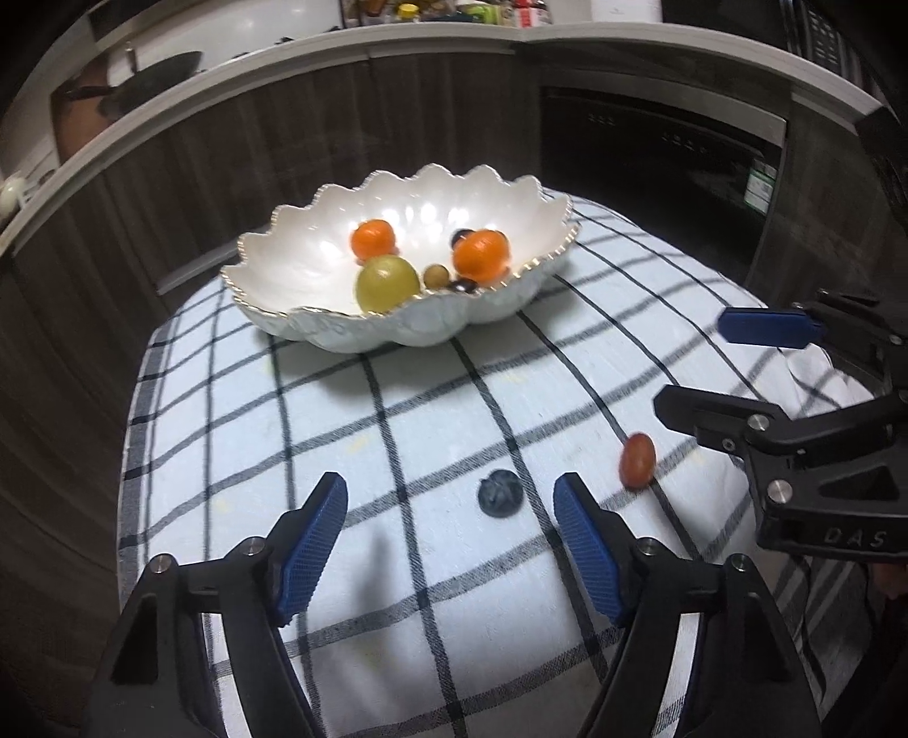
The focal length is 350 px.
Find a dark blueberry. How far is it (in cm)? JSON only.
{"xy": [499, 495], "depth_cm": 14.9}
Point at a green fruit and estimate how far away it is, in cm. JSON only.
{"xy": [386, 280], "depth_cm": 22.3}
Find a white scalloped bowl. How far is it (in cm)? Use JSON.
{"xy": [291, 282], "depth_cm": 28.5}
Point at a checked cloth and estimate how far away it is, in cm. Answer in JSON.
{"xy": [446, 619], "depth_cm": 12.4}
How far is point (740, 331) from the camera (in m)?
0.130
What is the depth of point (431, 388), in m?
0.214
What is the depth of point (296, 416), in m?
0.206
